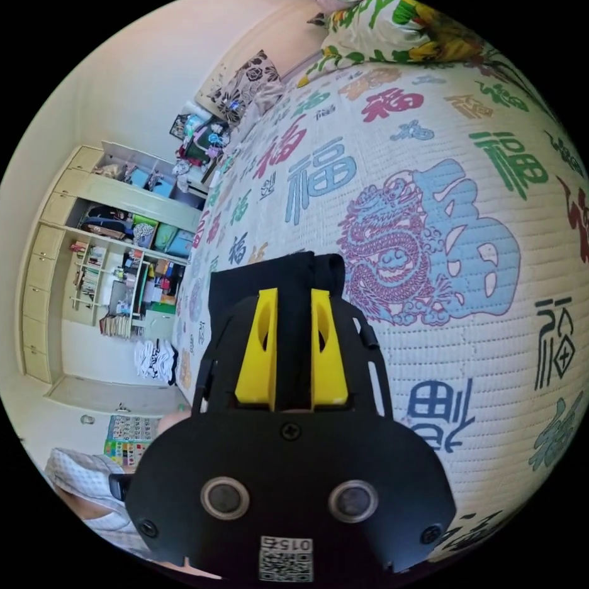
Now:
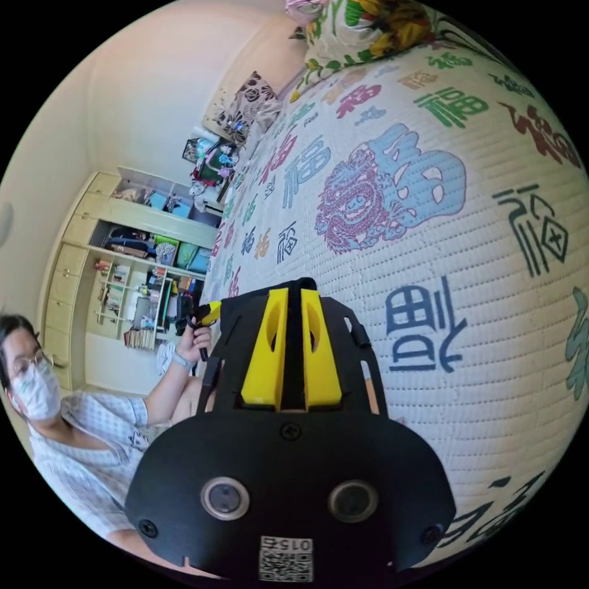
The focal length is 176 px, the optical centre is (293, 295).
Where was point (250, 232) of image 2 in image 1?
[240, 237]
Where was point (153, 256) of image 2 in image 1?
[131, 237]
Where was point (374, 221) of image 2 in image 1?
[415, 293]
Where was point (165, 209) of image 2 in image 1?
[146, 187]
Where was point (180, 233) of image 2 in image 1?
[160, 213]
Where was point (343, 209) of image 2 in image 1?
[376, 260]
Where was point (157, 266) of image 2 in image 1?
[133, 248]
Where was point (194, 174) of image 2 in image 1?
[180, 152]
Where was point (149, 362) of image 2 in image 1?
[125, 350]
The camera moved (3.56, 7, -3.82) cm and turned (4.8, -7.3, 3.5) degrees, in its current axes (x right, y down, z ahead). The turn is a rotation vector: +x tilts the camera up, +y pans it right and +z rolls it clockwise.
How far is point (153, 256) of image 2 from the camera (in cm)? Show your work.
Match in image 1: (131, 237)
Lens distortion: too large to triangulate
Depth ≈ 193.7 cm
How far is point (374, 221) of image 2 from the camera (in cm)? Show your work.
Match in image 1: (415, 293)
Lens distortion: too large to triangulate
Depth ≈ 14.5 cm
